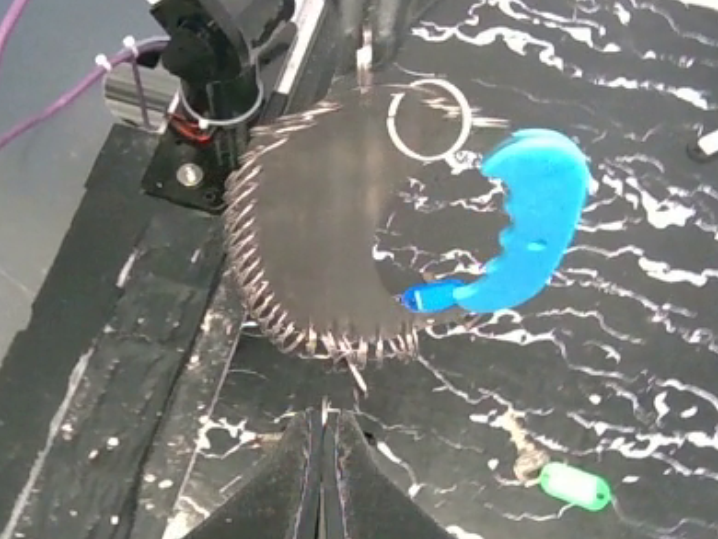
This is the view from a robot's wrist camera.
Depth reading at the point at x=41, y=366 in centimetres? Format: JSON
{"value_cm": 49.3}
Depth reading at the point at x=120, y=216 in centimetres? Format: JSON
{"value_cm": 55.2}
Depth reading at the point at x=133, y=256 in centimetres? Format: JSON
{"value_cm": 53.8}
Depth reading at the point at x=170, y=168 in centimetres? Format: JSON
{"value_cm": 57.0}
Depth reading at the point at x=717, y=449 in centimetres? Format: JSON
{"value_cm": 50.4}
Depth reading at the point at x=597, y=76 in centimetres? Format: JSON
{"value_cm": 65.0}
Quick one: depth of the point at x=113, y=11 in centimetres? Format: JSON
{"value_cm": 64.4}
how far apart the point at x=113, y=11 and the point at x=41, y=366
In centimetres, please. Format: JSON
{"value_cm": 32.9}
